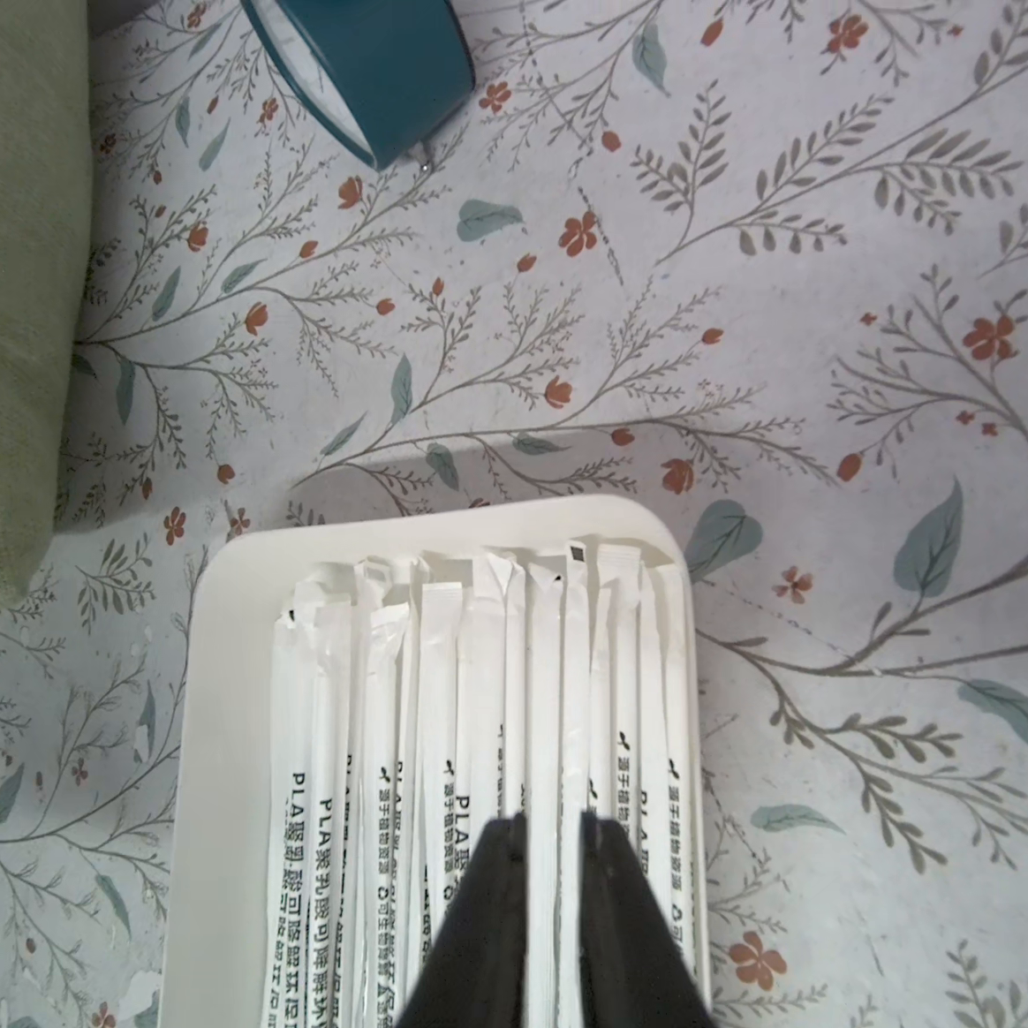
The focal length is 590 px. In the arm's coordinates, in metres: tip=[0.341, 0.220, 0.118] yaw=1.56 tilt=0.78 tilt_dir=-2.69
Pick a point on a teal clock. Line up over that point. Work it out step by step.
Teal clock: pixel (377, 68)
Where the gripper would land: (553, 857)
Error right in the image ≈ -0.091 m
Error up in the image ≈ 0.228 m
Image right, in the arm's axes = (cos(yaw), sin(yaw)) = (cos(1.56), sin(1.56)) = (0.011, 1.000)
Image up, in the arm's axes = (-sin(yaw), cos(yaw)) = (-1.000, 0.011)
Move = error right * image right + error up * image up = -0.091 * (0.011, 1.000) + 0.228 * (-1.000, 0.011) = (-0.229, -0.088) m
Target = tip + move = (0.341, 0.220) + (-0.229, -0.088) = (0.112, 0.132) m
Length of the move = sqrt((-0.229)^2 + (-0.088)^2) = 0.245 m
Already lined up (within 0.02 m)? 0.245 >= 0.02, so no
